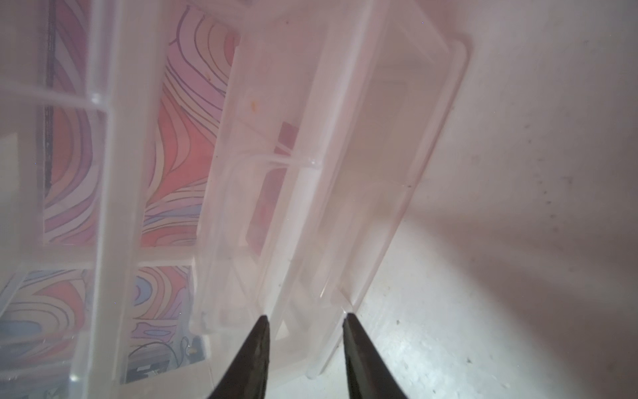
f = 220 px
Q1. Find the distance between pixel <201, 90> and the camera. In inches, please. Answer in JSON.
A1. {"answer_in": 19.8}

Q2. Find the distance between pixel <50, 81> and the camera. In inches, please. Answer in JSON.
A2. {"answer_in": 13.1}

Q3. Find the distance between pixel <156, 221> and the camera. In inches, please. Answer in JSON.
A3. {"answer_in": 21.5}

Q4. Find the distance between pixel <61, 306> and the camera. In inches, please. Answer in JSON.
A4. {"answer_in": 20.2}

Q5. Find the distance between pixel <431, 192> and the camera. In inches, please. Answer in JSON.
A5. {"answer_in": 5.0}

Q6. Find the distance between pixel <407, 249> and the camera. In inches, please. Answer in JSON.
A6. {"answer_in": 5.3}

